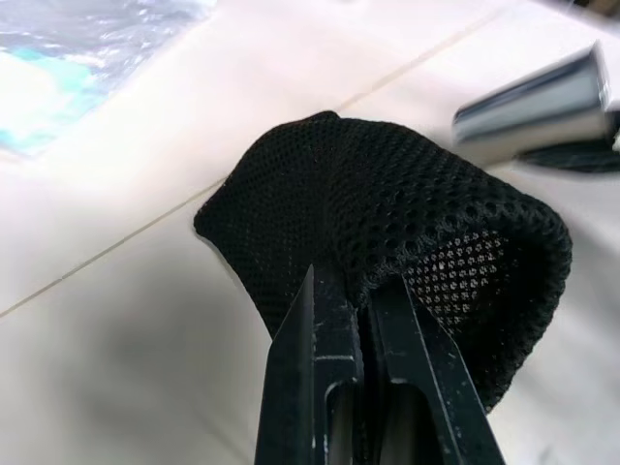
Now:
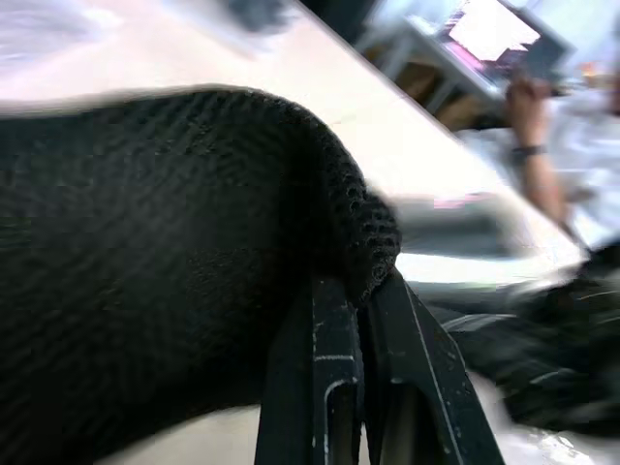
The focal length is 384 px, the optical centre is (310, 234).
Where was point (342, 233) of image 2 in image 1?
on the gripper
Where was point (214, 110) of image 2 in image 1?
moved
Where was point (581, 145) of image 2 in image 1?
out of view
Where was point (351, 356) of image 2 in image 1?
on the gripper
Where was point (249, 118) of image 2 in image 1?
moved
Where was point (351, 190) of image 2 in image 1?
on the gripper
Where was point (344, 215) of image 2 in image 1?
on the gripper
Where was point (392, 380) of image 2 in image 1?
on the gripper
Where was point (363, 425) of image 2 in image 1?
on the gripper
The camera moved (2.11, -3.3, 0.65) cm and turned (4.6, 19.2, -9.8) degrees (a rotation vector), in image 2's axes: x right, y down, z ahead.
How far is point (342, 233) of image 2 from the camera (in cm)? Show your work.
Match in image 1: it moves with the camera, so can't triangulate
Estimated depth ≈ 7.5 cm
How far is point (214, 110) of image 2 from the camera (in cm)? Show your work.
Match in image 1: it moved, so can't triangulate
Estimated depth ≈ 9.6 cm
